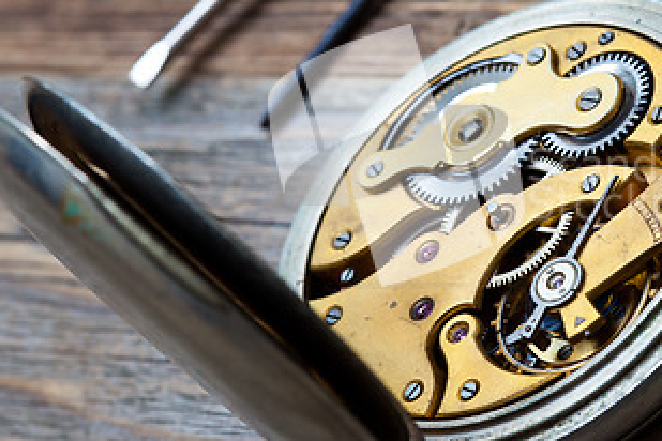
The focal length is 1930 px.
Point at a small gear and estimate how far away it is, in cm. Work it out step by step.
Position in the image: (543, 230)
Edges: (523, 277), (558, 161)
Apparent size = sqrt((558 - 523)^2 + (277 - 161)^2) = 121 px
Real size: about 1.0 cm
Depth = focal length * real size / apparent size = 1930 * 1.0 / 121 = 16.0 cm
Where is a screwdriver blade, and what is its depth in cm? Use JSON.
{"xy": [191, 24], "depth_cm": 20.6}
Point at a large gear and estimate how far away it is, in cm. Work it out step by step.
Position in the image: (431, 108)
Edges: (446, 206), (476, 63)
Apparent size = sqrt((476 - 446)^2 + (206 - 63)^2) = 146 px
Real size: about 1.3 cm
Depth = focal length * real size / apparent size = 1930 * 1.3 / 146 = 17.2 cm
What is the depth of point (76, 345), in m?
0.19
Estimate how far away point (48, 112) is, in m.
0.15
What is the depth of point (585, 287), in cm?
15.6
